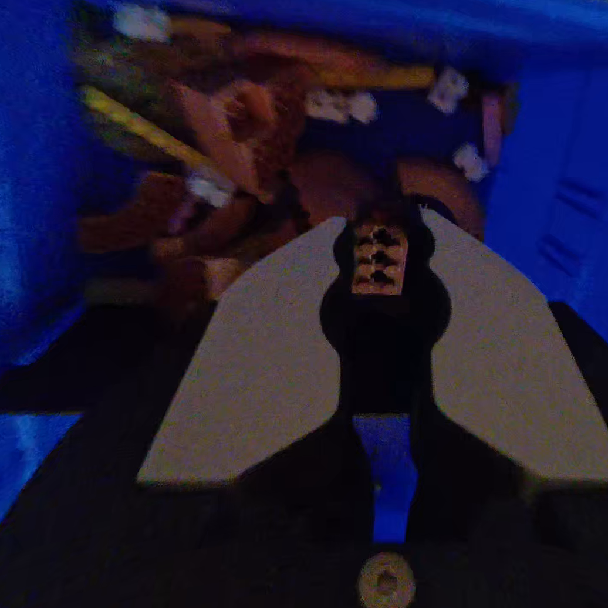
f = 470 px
The camera's distance to the spot at pixel (x=83, y=7) comes out to 7.2 in.
The picture puts the spot at pixel (x=343, y=73) at a depth of 7.4 in.
Of the small brown brick seen at (x=378, y=260) and the spot at pixel (x=35, y=423), the one in front from the camera's view is the small brown brick seen at (x=378, y=260).
